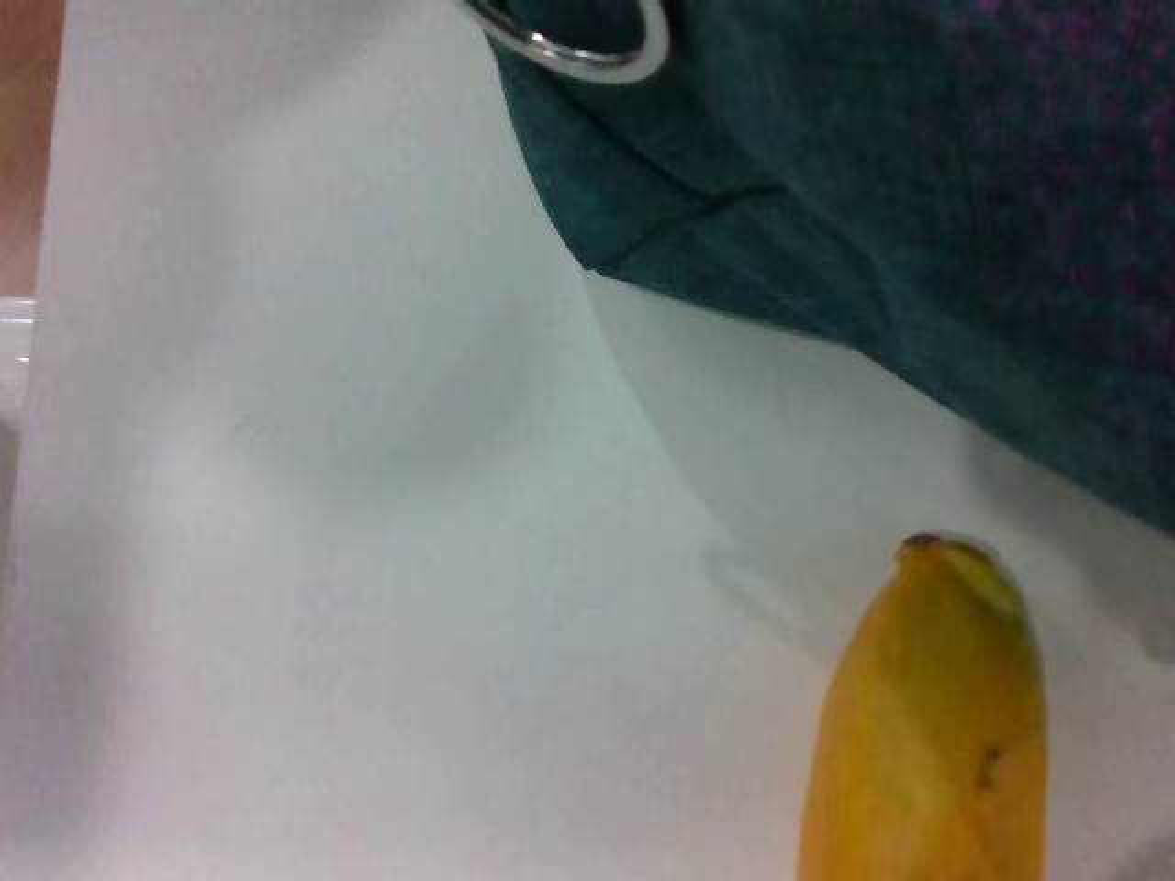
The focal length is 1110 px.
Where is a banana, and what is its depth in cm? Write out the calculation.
Pixel: (928, 784)
Endpoints: (825, 708), (1045, 708)
Span in pixels = 1045 - 825 = 220 px
Physical span: about 3.7 cm
Depth = focal length * physical span / span in pixels = 1110 * 3.7 / 220 = 18.7 cm
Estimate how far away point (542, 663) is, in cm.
20.9
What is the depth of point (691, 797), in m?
0.205
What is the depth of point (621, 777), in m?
0.206
